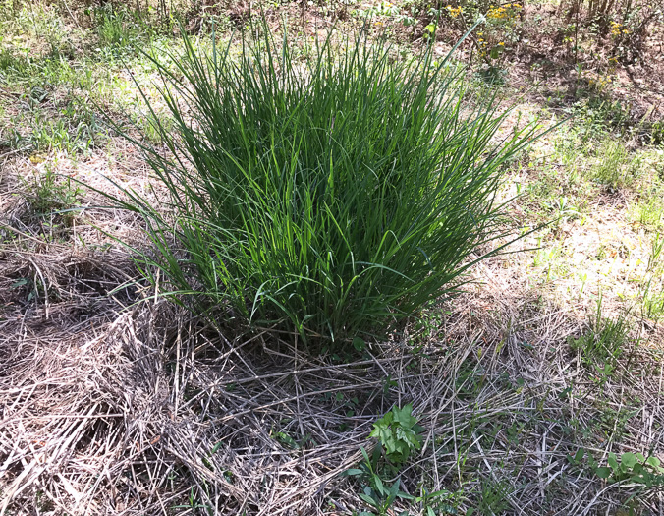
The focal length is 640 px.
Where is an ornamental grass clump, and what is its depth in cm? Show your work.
Pixel: (319, 184)
Edge pixels: (128, 193), (499, 175)
Size in pixels = √((499 − 128)² + (193 − 175)²) = 371 px
Actual size ≈ 85.0 cm
Depth = focal length × actual size / size in pixels = 640 × 85.0 / 371 = 146.6 cm
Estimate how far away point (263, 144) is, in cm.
153.8
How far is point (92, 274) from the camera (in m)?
1.690
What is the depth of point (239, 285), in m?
1.338
